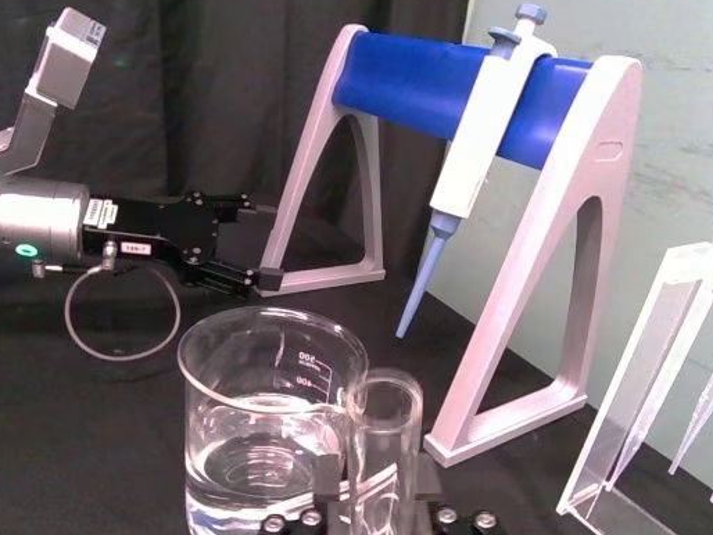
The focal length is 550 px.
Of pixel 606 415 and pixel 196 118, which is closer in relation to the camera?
pixel 606 415

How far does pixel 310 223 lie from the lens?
0.83 m

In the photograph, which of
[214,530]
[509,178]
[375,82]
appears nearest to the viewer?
[214,530]

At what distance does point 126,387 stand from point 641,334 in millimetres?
356

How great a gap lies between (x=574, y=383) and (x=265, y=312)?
29.0cm

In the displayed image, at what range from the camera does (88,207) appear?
0.40m

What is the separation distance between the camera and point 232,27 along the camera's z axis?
2.661ft

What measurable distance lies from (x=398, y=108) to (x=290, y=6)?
467 mm

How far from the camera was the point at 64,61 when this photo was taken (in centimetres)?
30.2

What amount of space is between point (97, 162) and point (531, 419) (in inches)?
27.30

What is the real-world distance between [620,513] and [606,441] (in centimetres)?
6.0

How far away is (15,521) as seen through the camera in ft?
0.96

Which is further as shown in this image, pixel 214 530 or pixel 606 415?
pixel 606 415

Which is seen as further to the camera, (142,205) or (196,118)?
(196,118)

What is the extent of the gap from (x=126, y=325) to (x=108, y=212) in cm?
13.0

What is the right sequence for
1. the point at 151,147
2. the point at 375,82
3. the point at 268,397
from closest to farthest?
the point at 268,397 < the point at 375,82 < the point at 151,147

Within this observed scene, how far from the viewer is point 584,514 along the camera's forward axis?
0.35 m

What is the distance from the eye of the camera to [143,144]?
2.673 ft

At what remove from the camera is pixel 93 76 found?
0.75m

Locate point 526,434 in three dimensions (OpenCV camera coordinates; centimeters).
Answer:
(13.5, 13.3, 43.2)

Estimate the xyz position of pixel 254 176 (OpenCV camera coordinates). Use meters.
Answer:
(-0.173, -0.153, 0.927)

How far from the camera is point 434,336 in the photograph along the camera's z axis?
1.865 feet

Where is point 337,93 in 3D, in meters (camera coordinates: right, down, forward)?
(-0.018, -0.168, 0.536)
